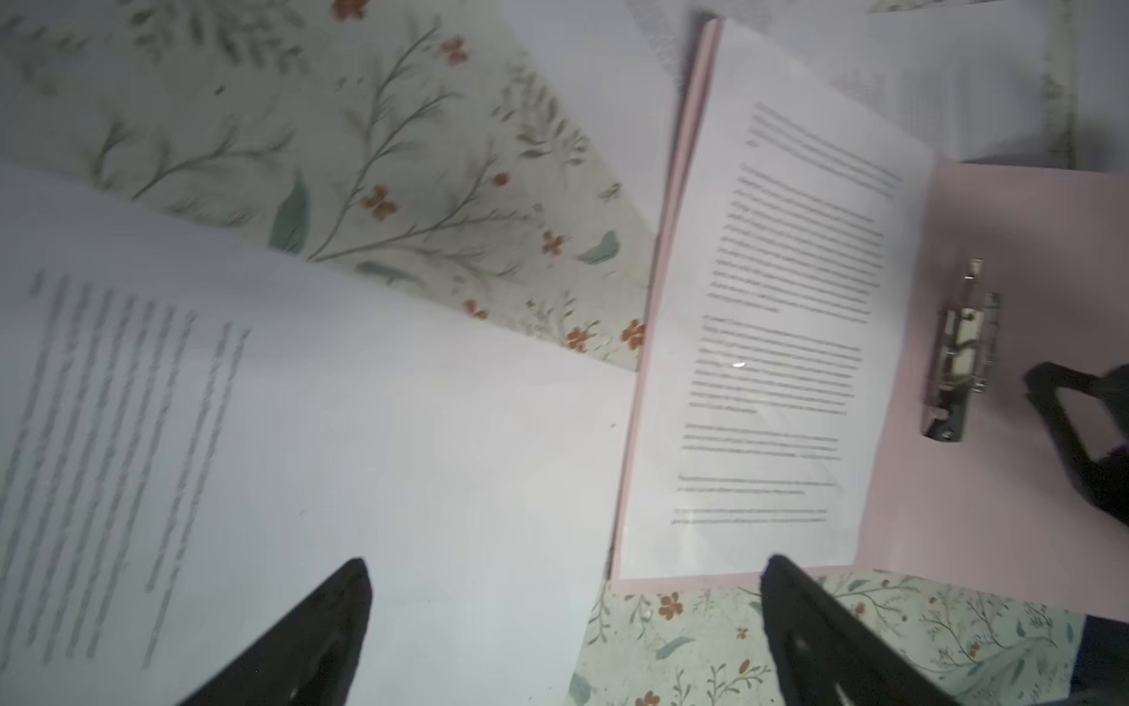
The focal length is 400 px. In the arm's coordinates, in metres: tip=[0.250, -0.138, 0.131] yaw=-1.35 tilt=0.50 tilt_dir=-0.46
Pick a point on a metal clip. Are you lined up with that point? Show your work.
Metal clip: pixel (962, 363)
Where the gripper would land: (485, 439)
Offset right in the image ≈ 0.368 m
Offset up in the image ≈ 0.023 m
Image right, in the arm's axes = (cos(yaw), sin(yaw)) = (cos(-1.35), sin(-1.35)) = (0.219, -0.976)
Image up, in the arm's axes = (-sin(yaw), cos(yaw)) = (0.976, 0.219)
Move = offset right × image right + offset up × image up = 0.368 × (0.219, -0.976) + 0.023 × (0.976, 0.219) = (0.103, -0.354) m
New position = tip + move = (0.250, -0.138) + (0.103, -0.354) = (0.353, -0.492) m
Distance to move = √(0.103² + (-0.354)²) = 0.369 m
Lined up (within 0.02 m)? 0.369 ≥ 0.02, so no
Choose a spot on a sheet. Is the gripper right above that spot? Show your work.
Sheet: pixel (790, 243)
Where the gripper would land: (485, 439)
Offset right in the image ≈ 0.199 m
Offset up in the image ≈ 0.103 m
Image right, in the arm's axes = (cos(yaw), sin(yaw)) = (cos(-1.35), sin(-1.35)) = (0.219, -0.976)
Image up, in the arm's axes = (-sin(yaw), cos(yaw)) = (0.976, 0.219)
Move = offset right × image right + offset up × image up = 0.199 × (0.219, -0.976) + 0.103 × (0.976, 0.219) = (0.144, -0.172) m
New position = tip + move = (0.250, -0.138) + (0.144, -0.172) = (0.394, -0.310) m
Distance to move = √(0.144² + (-0.172)²) = 0.224 m
Lined up (within 0.02 m)? 0.224 ≥ 0.02, so no
